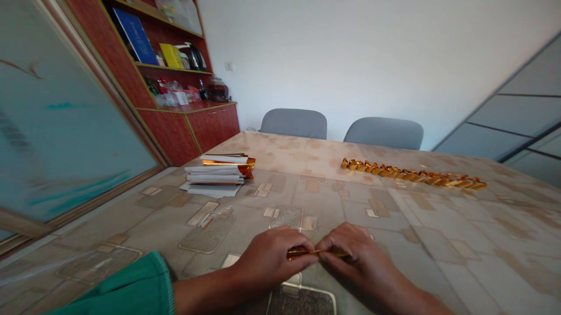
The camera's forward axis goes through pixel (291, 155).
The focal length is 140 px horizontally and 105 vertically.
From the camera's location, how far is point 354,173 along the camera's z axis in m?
0.490

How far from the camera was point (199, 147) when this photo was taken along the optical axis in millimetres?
1268

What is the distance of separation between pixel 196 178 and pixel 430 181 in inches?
27.90

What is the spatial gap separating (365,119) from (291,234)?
0.806 meters

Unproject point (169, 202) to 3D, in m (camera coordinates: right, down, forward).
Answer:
(-0.278, 0.143, 0.315)

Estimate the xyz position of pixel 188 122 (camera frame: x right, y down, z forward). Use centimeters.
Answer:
(-81.6, -34.8, 109.7)

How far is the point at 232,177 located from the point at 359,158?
0.507m

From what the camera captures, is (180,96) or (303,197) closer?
(303,197)

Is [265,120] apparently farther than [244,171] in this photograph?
Yes

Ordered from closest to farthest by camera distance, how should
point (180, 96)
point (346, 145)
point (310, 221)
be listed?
point (310, 221) < point (346, 145) < point (180, 96)

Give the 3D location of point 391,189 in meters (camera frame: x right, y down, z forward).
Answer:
(0.307, 0.136, 0.421)

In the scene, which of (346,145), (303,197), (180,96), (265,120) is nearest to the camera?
(303,197)

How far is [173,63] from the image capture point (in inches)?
42.66

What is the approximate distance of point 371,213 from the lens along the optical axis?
330mm

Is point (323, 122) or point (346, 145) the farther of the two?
point (323, 122)

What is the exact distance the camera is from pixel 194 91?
4.678ft

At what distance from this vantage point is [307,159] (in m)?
0.544

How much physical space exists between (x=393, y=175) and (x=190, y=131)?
4.629ft

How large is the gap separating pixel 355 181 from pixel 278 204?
0.869ft

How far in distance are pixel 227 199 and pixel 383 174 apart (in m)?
0.501

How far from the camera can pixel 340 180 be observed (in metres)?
0.444

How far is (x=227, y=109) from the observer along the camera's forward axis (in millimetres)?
1532

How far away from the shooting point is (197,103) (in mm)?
1484
